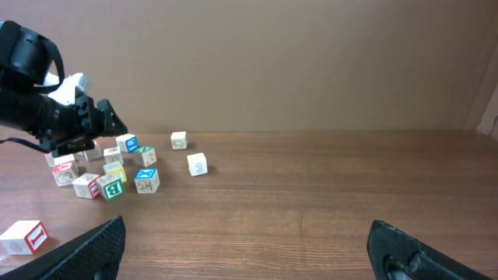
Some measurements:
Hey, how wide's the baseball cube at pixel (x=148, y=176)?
4 centimetres.
